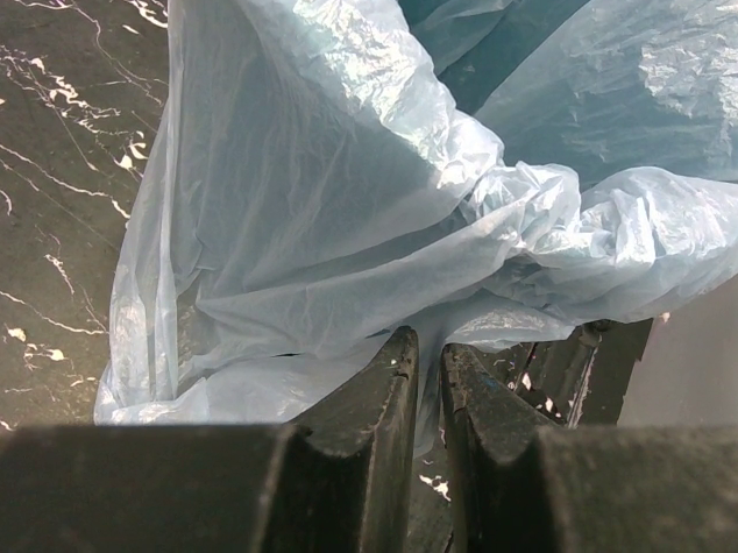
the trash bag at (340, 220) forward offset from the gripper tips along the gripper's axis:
0.5 in.
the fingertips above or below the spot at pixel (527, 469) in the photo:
Above.
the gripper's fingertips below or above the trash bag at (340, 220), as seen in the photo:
Below.
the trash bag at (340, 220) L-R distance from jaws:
Left: 0.9 in.
